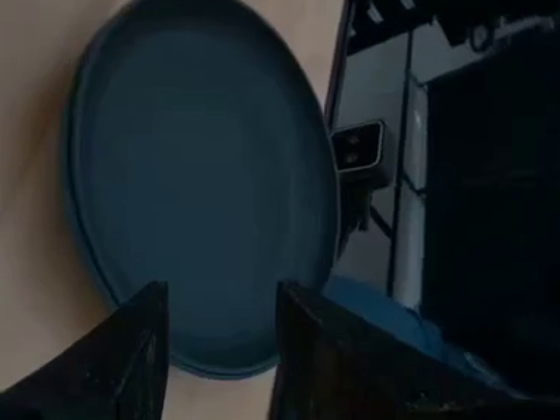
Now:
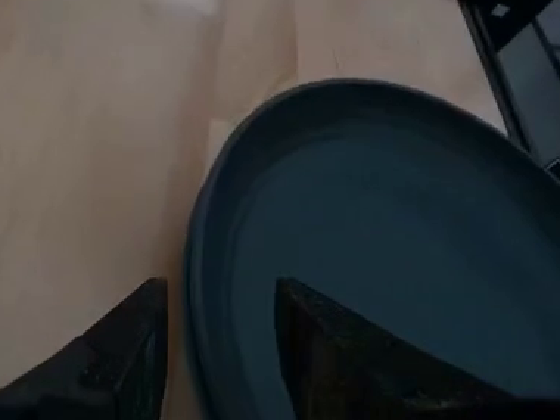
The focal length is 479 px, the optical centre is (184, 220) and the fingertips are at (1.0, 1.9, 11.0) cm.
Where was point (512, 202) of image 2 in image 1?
[296, 140]
